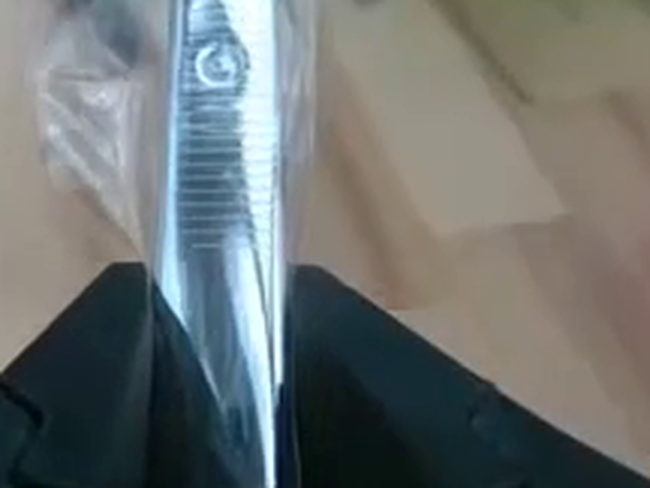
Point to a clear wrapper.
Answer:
(206, 82)

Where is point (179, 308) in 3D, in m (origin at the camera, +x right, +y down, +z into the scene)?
(-0.015, 0.006, 0.099)

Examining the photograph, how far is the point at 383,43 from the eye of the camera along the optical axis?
362 millimetres

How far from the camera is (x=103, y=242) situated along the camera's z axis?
288 mm

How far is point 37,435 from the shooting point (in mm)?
66

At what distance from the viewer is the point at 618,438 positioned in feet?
0.814

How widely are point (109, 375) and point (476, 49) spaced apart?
0.301m

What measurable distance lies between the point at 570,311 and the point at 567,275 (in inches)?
0.50

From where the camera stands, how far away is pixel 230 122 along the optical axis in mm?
106

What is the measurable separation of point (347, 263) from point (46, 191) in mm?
98

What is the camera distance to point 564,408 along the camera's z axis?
0.832 ft

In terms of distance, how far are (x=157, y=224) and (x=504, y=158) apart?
227 mm

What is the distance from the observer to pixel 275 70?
10.8 centimetres

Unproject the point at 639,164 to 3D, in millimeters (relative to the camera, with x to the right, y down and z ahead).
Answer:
(93, -25, 316)

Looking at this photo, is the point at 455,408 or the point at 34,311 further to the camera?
the point at 34,311

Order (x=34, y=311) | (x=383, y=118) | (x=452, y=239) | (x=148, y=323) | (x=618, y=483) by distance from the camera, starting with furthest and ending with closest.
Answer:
(x=383, y=118)
(x=452, y=239)
(x=34, y=311)
(x=148, y=323)
(x=618, y=483)

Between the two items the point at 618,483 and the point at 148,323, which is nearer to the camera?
the point at 618,483

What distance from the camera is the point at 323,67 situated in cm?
35.1
